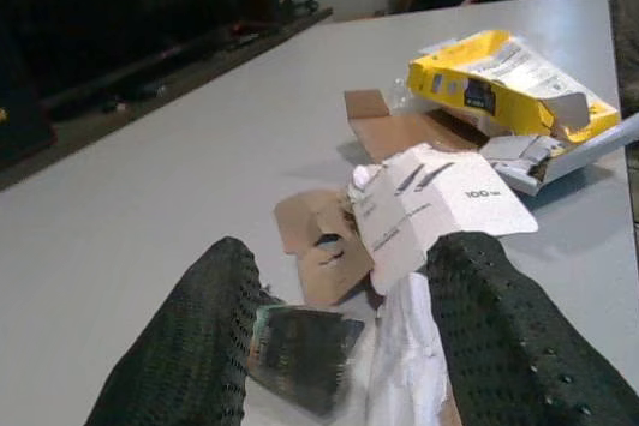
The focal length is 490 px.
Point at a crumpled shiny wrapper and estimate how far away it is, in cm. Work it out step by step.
Position in the image: (300, 354)
Edges: (288, 399), (313, 309)
Size in the image = sqrt((313 - 288)**2 + (399 - 309)**2) = 93 px
Physical size ~ 4.5 cm
Depth = focal length * physical size / size in the image = 490 * 4.5 / 93 = 23.7 cm
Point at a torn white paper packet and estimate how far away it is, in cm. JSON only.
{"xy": [406, 371], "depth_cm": 22.5}
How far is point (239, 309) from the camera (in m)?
0.08
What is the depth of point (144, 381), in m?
0.06
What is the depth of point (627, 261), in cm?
28.6
